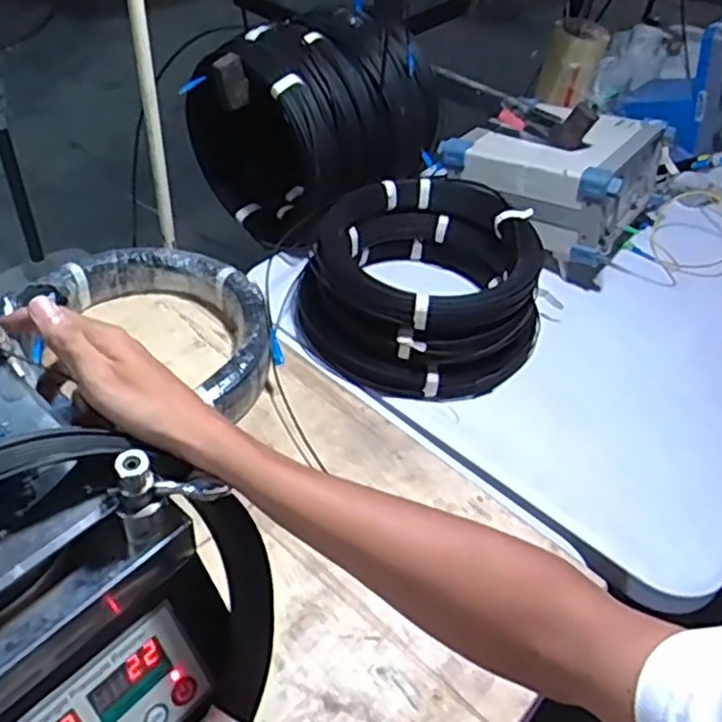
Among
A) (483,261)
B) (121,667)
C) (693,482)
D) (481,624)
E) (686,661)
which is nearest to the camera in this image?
(686,661)

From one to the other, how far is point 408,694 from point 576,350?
1.827 ft

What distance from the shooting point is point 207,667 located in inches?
20.04

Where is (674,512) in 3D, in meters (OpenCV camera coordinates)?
(0.383, 0.184, 0.847)

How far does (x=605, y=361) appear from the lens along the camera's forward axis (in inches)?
39.12

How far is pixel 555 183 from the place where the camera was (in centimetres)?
100.6

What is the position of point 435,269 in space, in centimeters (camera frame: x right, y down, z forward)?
(12.0, -14.6, 109.5)

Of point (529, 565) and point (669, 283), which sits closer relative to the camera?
point (529, 565)

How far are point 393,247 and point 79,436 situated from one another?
0.718 metres

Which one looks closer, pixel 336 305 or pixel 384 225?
pixel 336 305

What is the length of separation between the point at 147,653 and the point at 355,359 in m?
0.478

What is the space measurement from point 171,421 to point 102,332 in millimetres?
80

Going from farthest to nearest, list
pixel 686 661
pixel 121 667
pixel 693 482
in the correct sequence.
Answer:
pixel 693 482, pixel 121 667, pixel 686 661

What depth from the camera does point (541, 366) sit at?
3.229ft

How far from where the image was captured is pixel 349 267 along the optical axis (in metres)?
0.870

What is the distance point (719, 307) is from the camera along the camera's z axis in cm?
105.2

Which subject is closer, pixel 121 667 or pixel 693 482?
pixel 121 667

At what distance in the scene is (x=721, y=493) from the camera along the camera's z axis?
86.3 cm

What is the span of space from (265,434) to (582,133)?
26.05 inches

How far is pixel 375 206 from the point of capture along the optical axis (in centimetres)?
101.8

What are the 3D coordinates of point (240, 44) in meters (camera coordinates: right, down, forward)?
(-0.174, -0.457, 0.978)

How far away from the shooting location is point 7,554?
40.5 cm

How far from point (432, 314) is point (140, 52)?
494 millimetres
